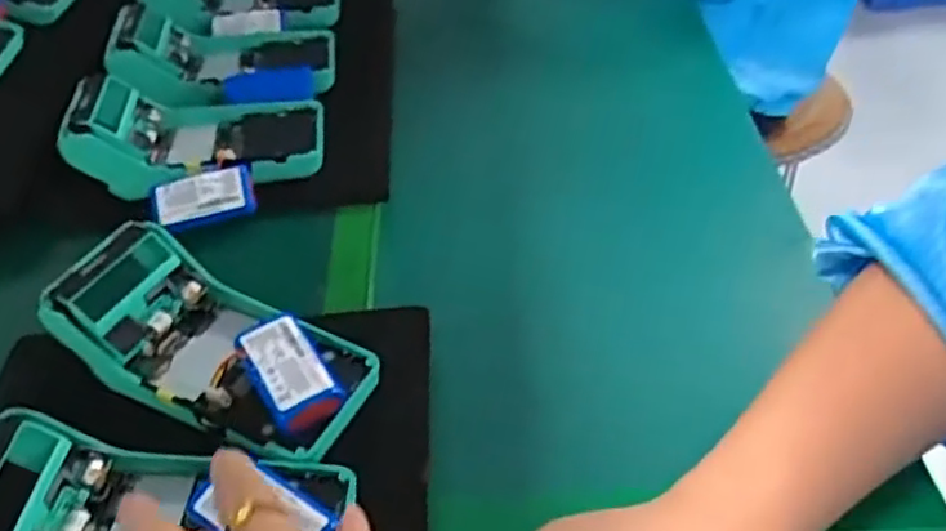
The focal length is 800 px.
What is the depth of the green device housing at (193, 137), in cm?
57.9
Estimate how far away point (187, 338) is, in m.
0.40
